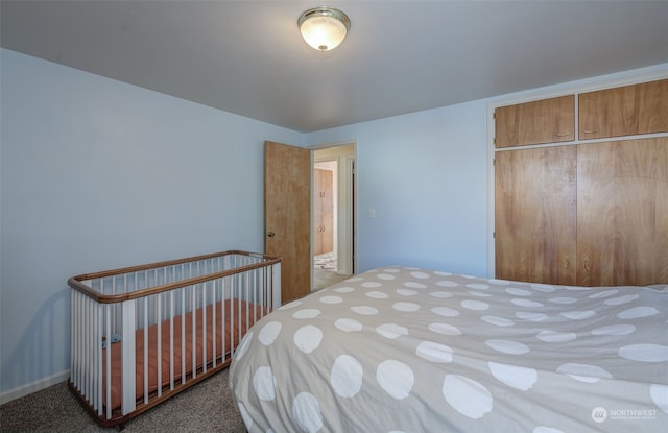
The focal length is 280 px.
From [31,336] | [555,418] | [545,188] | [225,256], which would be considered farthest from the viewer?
[225,256]

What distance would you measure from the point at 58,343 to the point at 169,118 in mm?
2015

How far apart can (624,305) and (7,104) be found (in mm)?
3800

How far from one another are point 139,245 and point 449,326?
2.54 metres

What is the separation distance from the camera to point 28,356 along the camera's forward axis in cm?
190

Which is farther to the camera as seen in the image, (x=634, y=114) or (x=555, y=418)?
(x=634, y=114)

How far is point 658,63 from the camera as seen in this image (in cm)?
206

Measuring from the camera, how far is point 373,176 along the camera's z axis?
3465 mm

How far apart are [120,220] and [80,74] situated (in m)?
1.15

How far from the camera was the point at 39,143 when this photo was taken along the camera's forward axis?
195cm

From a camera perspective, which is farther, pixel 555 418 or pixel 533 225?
pixel 533 225

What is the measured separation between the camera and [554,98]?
7.89ft

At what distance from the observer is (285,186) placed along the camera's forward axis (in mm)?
3604

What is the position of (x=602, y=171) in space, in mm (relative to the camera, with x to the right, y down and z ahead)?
(2190, -366, 2248)

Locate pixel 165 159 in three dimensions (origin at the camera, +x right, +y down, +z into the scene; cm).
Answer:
(-159, -54, 260)

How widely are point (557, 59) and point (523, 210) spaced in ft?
3.99

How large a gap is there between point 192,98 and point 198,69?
0.68 meters

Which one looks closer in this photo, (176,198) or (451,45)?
(451,45)

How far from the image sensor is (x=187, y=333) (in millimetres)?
2193

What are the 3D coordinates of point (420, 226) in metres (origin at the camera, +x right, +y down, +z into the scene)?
(0.97, 0.12, 3.12)

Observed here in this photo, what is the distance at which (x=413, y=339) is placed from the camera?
1092mm

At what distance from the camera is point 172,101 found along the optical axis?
263 centimetres

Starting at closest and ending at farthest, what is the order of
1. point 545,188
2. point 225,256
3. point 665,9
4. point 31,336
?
point 665,9 → point 31,336 → point 545,188 → point 225,256
